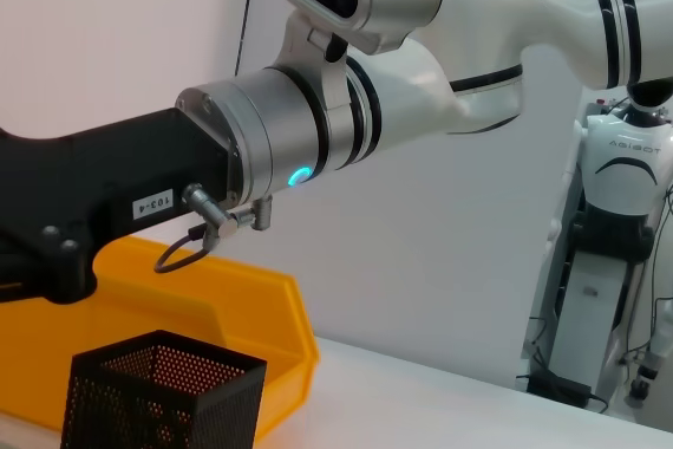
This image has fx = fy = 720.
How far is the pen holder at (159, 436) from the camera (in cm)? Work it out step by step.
Actual size ≈ 9.8 cm
Opposite edges: (63, 415), (253, 441)
Size in the image = √((253 − 63)² + (441 − 415)²) = 192 px
Distance = focal length × actual size ÷ size in the image = 720 × 9.8 ÷ 192 = 36.8 cm
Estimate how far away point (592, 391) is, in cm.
255.9
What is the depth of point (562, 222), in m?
2.585
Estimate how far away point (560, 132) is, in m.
0.802
